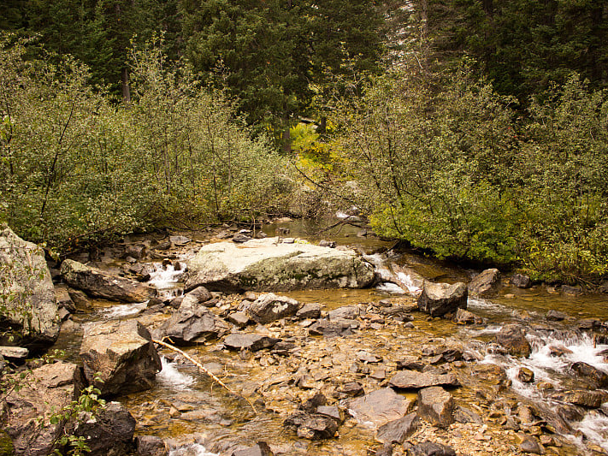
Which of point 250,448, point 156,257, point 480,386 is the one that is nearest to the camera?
point 250,448

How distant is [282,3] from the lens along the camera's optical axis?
36481mm

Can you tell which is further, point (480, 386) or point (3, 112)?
point (3, 112)

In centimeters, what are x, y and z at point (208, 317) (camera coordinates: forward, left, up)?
(863, 197, -184)

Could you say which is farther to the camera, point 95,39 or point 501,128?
point 95,39

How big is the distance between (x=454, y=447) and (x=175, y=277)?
947cm

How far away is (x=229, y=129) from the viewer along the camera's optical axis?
19992 millimetres

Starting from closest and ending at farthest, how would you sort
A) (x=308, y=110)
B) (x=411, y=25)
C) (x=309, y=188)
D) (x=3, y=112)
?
(x=3, y=112)
(x=309, y=188)
(x=411, y=25)
(x=308, y=110)

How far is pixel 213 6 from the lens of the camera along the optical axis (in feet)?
95.4

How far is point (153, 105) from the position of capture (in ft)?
55.2

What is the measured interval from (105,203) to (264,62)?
2373cm

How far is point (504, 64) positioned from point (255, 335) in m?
24.6

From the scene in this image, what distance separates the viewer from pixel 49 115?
12313mm

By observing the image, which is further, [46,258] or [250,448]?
[46,258]

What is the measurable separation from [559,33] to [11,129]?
2794cm

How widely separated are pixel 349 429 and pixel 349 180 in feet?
42.7

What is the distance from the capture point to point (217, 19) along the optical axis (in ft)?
95.2

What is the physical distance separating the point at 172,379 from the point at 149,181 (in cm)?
1026

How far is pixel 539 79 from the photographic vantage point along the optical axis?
963 inches

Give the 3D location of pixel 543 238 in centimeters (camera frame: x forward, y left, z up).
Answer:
(1240, -699, -30)

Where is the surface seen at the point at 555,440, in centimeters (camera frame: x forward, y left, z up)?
(516, -305, -258)

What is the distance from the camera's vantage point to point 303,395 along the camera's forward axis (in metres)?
6.12

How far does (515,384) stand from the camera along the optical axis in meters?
6.48
